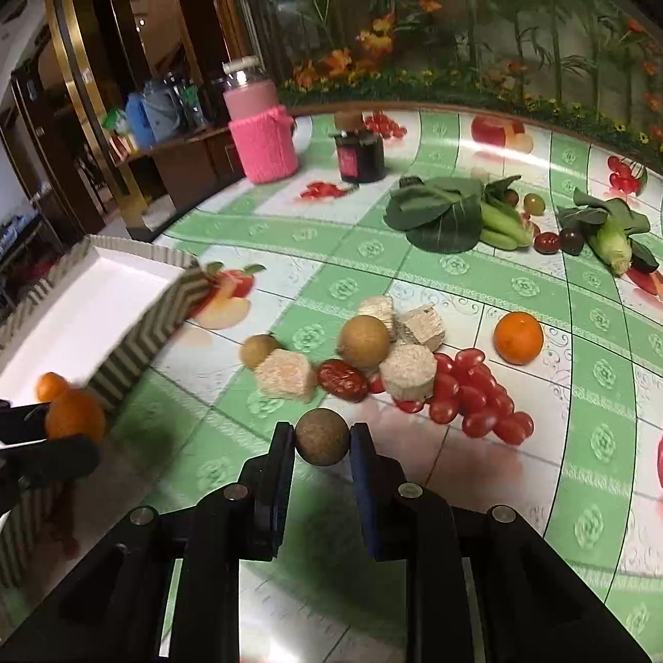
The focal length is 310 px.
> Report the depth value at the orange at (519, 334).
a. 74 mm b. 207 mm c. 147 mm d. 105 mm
c
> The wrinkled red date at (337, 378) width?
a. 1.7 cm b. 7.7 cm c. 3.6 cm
a
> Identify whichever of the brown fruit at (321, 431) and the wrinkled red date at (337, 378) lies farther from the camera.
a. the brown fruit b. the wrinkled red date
b
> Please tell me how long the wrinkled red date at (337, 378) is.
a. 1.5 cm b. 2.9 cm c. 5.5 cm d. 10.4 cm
b
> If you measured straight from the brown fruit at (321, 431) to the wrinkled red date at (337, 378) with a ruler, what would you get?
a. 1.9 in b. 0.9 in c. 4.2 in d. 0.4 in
a
